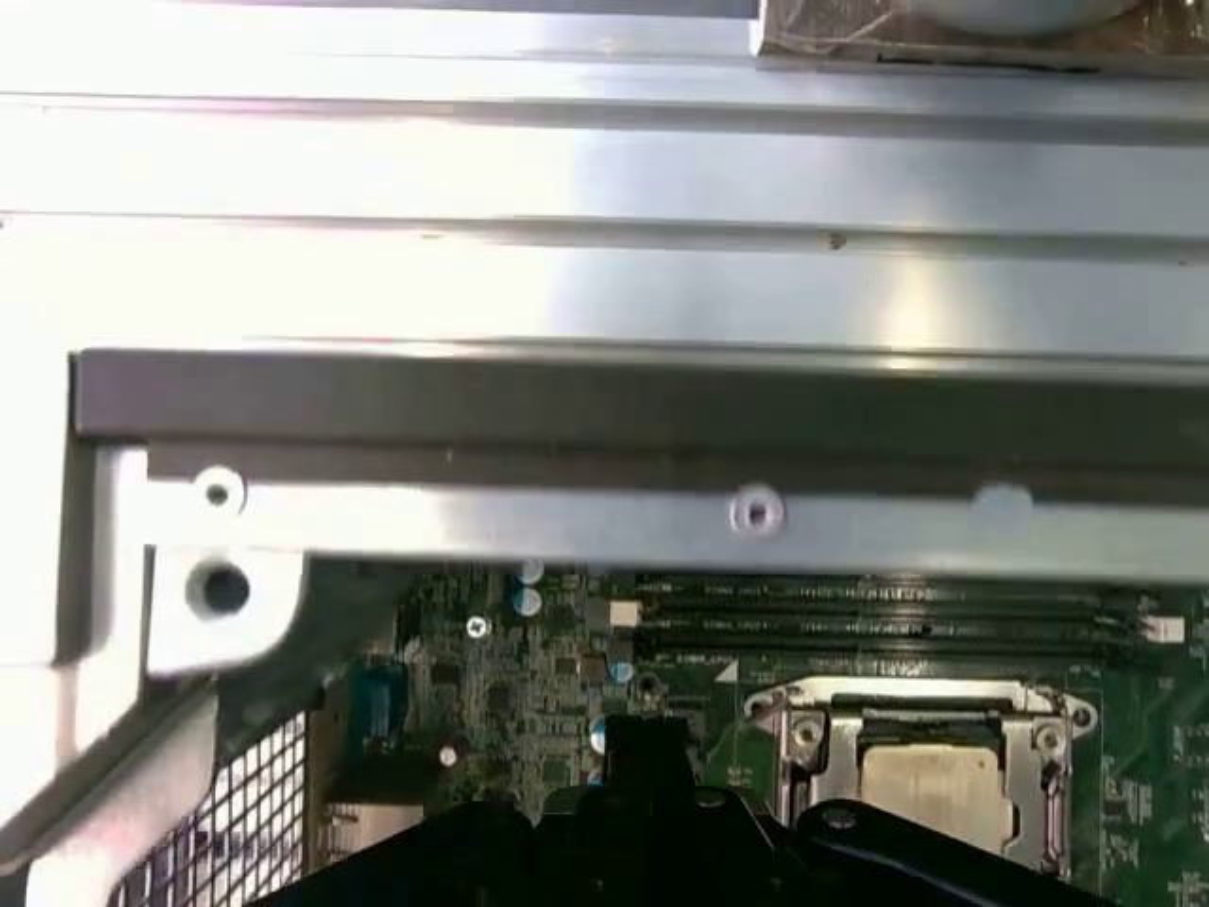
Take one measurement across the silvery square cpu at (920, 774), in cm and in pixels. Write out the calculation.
Real span ≈ 4.5 cm
Edges: (863, 754), (1012, 808)
Span in the image = √((1012 - 863)² + (808 - 754)²) = 158 px
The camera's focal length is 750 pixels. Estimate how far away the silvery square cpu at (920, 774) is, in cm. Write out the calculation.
Depth = focal length × real span / span in the image = 750 × 4.5 / 158 = 21.4 cm
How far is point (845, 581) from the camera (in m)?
0.21
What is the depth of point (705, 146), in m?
0.25
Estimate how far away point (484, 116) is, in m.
0.25
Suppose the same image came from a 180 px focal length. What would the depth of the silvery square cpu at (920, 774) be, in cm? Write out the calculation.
Depth = focal length × real span / span in the image = 180 × 4.5 / 158 = 5.1 cm
